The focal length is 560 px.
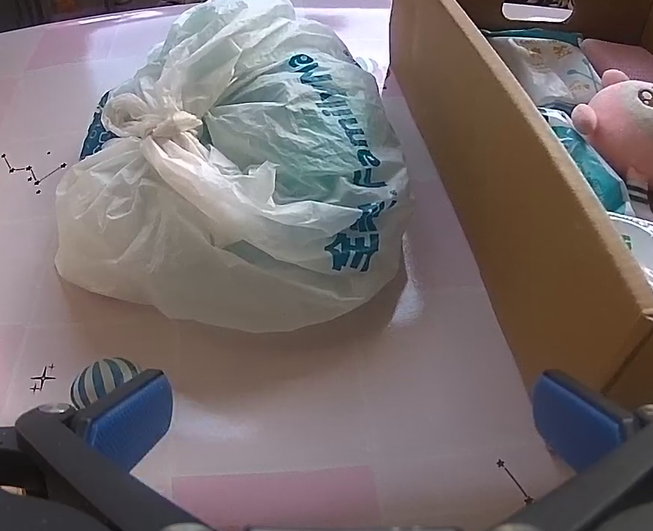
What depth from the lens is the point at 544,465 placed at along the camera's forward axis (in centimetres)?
25.5

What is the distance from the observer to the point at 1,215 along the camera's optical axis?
37.6 cm

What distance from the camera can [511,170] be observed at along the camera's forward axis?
0.279 meters

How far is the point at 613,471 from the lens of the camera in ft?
0.234

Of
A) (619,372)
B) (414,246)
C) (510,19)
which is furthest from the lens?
(510,19)

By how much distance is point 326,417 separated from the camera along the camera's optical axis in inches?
10.88

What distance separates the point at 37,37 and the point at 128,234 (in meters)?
0.400

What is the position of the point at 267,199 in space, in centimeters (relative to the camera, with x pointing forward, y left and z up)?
(27.1, 2.9, 3.2)

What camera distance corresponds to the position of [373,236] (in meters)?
0.299

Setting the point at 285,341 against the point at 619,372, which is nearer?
the point at 619,372

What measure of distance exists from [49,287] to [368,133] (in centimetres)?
22.6

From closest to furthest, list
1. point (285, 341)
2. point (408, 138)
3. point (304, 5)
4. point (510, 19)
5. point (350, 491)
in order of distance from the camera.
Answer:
point (350, 491)
point (285, 341)
point (408, 138)
point (510, 19)
point (304, 5)

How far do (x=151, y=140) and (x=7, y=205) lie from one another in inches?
7.02

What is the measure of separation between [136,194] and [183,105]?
58mm

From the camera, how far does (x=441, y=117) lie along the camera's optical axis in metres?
0.360

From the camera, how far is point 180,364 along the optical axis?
0.971 ft

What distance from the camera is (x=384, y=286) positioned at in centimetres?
32.6

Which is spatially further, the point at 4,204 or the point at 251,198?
the point at 4,204

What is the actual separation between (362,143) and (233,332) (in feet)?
0.419

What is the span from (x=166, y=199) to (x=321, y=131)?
0.092 m

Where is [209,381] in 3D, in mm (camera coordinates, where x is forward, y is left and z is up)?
(289, 62, -61)

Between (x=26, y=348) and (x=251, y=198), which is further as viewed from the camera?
(x=26, y=348)

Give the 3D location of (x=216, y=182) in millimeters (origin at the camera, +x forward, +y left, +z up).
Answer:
(273, 55, 41)
